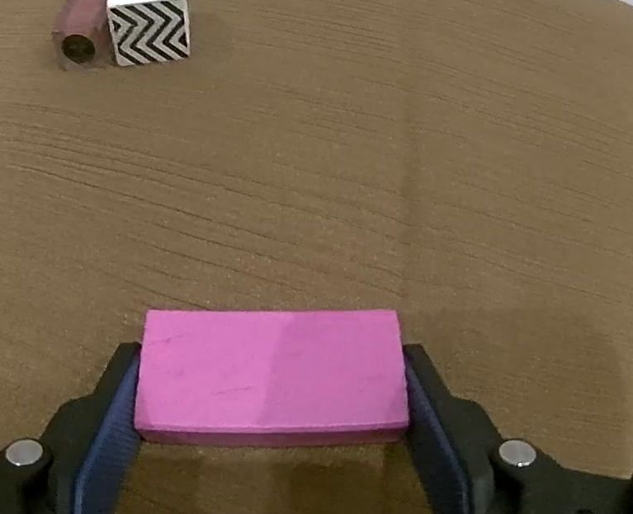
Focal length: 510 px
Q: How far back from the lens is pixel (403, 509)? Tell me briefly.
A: Approximately 4.4 inches.
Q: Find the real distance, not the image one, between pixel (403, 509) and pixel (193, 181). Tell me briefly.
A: About 4.5 inches apart.
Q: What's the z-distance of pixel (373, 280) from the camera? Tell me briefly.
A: Roughly 5.7 inches from the viewpoint.
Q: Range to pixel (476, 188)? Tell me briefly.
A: It's about 6.6 inches away.
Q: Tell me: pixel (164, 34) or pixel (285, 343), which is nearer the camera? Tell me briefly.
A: Pixel (285, 343) is the nearer one.
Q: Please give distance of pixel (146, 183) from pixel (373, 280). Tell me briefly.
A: roughly 3.0 inches
